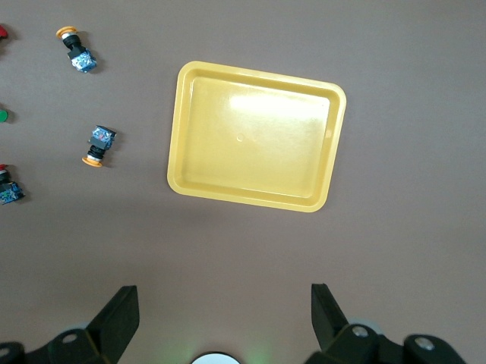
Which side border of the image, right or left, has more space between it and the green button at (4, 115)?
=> right
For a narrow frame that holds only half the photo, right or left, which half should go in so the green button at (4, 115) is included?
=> left
